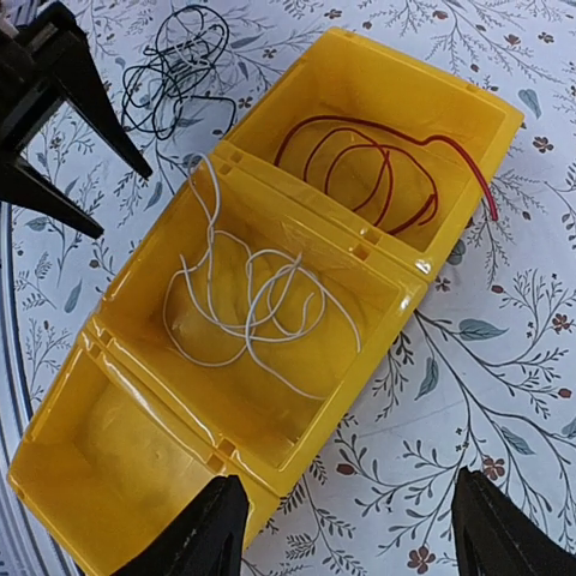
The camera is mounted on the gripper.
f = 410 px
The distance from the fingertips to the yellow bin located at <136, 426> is 22 cm.
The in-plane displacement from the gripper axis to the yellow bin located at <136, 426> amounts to 15 cm left and 11 cm down.
